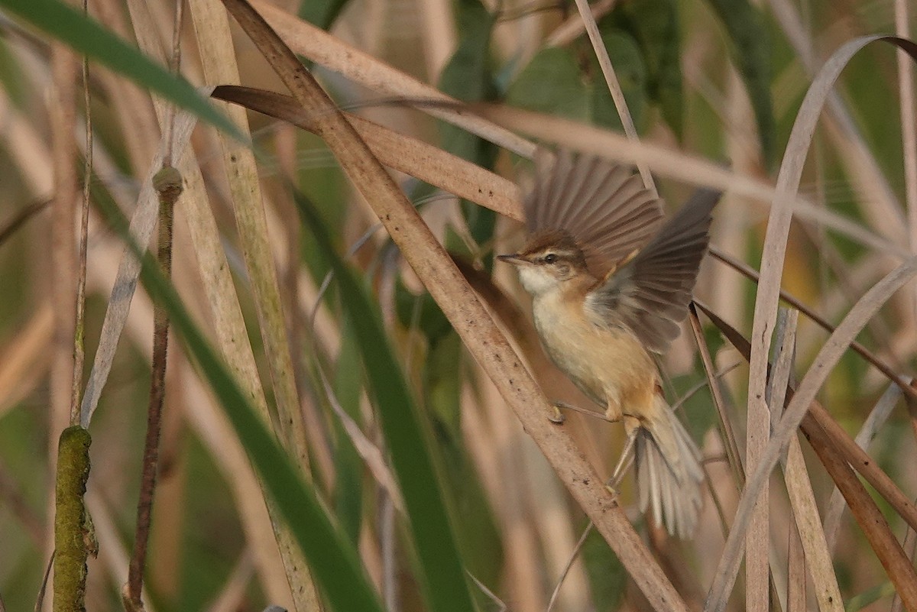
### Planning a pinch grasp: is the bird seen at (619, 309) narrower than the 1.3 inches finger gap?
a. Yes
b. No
b

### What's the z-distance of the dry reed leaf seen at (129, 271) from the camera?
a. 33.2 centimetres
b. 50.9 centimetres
b

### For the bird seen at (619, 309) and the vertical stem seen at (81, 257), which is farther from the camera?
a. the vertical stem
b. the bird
b

